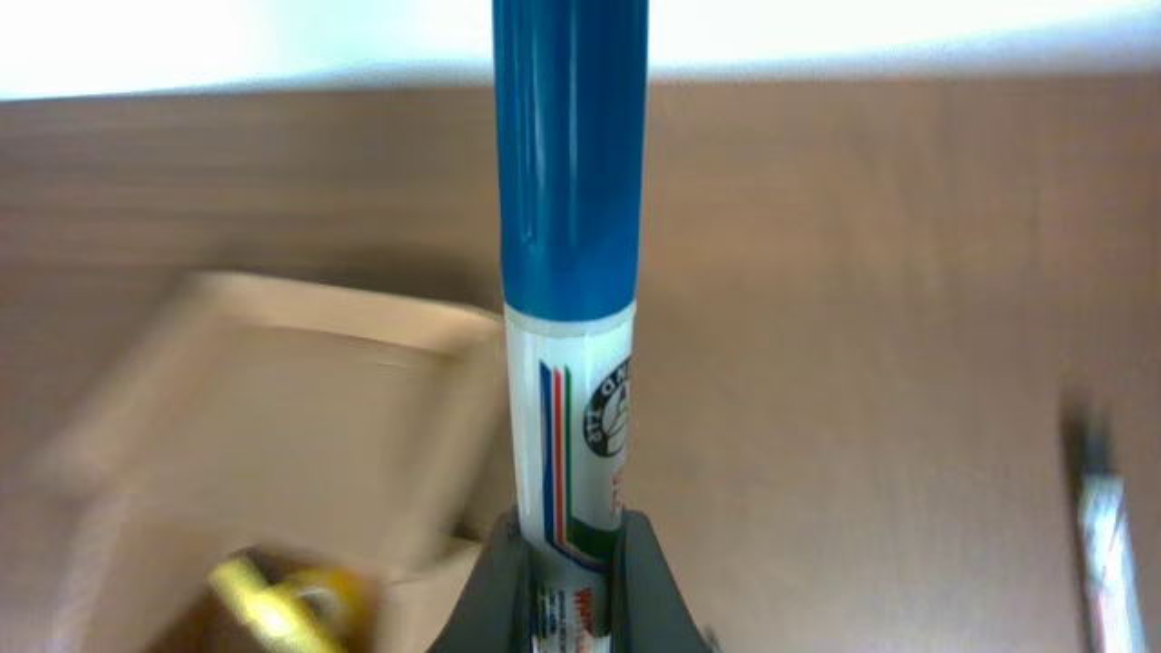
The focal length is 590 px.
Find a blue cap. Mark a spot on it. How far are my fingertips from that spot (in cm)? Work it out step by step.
Where the fingertips would meet: at (574, 540), depth ~ 9.5 cm
Blue cap: at (570, 42), depth ~ 5.5 cm
Ahead = object depth - fingertip depth = 5.5 - 9.5 = -4.0 cm
Right of the fingertips ~ 0.0 cm
Down from the fingertips ~ -6.1 cm
Straight-line distance = sqrt(ahead**2 + right**2 + down**2) = sqrt((-4.0)**2 + 0.0**2 + (-6.1)**2) = 7.3 cm
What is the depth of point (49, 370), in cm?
47.7
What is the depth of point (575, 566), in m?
0.080
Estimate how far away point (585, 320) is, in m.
0.066
